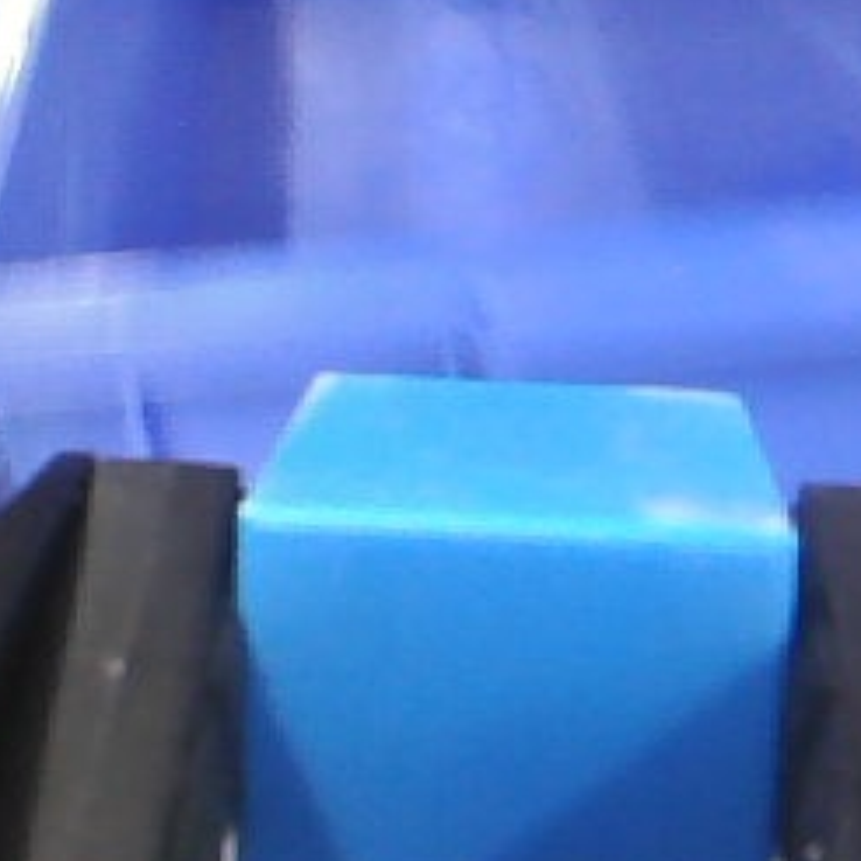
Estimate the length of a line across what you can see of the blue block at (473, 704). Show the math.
Physical size ≈ 3.2 cm
Opposite edges: (251, 694), (779, 719)
Apparent size = sqrt((779 - 251)^2 + (719 - 694)^2) = 529 px
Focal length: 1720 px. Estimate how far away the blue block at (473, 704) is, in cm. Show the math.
Distance from the camera = focal length * physical size / apparent size = 1720 * 3.2 / 529 = 10.4 cm
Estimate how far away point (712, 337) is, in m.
0.33
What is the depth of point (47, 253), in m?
0.41
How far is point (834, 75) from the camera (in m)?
0.71
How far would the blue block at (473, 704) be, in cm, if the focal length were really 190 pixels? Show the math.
Distance from the camera = focal length * physical size / apparent size = 190 * 3.2 / 529 = 1.1 cm
